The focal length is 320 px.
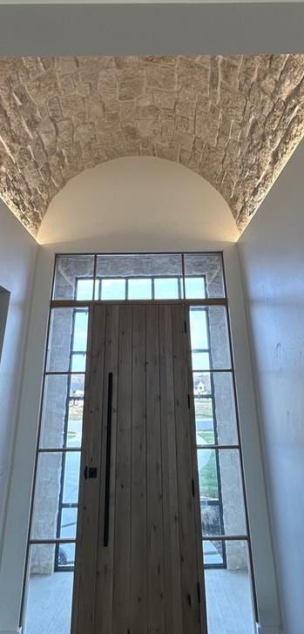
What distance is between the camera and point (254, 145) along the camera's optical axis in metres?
2.20

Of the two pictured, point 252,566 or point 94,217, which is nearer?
point 252,566

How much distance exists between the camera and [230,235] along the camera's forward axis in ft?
9.26

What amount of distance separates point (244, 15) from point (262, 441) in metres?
2.27

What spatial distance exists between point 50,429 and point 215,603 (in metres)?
1.60

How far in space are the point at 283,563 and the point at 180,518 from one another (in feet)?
2.14

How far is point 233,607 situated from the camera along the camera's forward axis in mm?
2060

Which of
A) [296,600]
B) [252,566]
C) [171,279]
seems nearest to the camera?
[296,600]

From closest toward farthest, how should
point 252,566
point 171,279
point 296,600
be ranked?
point 296,600 < point 252,566 < point 171,279

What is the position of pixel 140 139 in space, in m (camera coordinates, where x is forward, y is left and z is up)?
(2.93, 0.10, 1.63)

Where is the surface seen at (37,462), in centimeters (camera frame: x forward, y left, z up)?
(231, 83, -106)

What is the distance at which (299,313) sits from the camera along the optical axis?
1606 millimetres

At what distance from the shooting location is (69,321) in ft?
8.73

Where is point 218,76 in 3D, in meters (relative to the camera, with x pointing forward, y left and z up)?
(2.09, -0.44, 1.59)

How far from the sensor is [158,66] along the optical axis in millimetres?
2166

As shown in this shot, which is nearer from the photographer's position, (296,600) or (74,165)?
(296,600)

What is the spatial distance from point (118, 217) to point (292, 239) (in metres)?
1.70

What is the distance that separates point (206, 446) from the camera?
236 centimetres

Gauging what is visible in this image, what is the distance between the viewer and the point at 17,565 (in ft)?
6.75

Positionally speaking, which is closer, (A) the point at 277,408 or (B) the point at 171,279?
(A) the point at 277,408

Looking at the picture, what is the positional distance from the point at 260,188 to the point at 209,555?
8.43 ft

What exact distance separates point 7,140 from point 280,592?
3.41 m

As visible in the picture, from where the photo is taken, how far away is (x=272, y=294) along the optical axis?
200cm
